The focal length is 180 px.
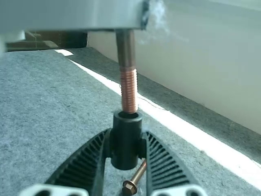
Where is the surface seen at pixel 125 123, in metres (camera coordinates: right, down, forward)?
(-0.006, 0.016, 0.114)

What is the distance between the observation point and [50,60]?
0.582m

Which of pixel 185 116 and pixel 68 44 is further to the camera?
pixel 68 44

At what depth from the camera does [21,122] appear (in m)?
0.318

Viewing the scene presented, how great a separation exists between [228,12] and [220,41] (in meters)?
0.062

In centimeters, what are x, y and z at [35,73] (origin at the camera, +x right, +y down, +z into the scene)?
(-26.0, -6.4, 48.3)

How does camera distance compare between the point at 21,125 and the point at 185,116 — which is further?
the point at 185,116

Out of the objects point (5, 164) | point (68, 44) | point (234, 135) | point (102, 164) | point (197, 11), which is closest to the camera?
point (102, 164)

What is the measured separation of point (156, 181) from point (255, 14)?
42.9 centimetres

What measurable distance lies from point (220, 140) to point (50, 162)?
1.040 ft

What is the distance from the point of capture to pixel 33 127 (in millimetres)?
312

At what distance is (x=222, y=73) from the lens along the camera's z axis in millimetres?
447

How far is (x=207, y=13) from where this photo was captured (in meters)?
0.434

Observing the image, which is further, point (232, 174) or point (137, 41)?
point (137, 41)

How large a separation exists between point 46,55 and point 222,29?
53.1 centimetres

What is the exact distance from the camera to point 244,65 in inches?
16.23

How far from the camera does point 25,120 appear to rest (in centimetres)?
32.4

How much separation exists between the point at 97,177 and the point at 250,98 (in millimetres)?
438

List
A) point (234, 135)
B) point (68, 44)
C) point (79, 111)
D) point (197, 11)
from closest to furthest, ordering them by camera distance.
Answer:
point (79, 111) < point (234, 135) < point (197, 11) < point (68, 44)

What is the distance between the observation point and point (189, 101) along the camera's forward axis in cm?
50.4

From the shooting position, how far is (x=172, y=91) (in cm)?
54.4

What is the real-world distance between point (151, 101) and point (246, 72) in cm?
22.6

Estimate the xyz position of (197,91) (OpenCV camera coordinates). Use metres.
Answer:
(0.170, -0.019, 0.501)
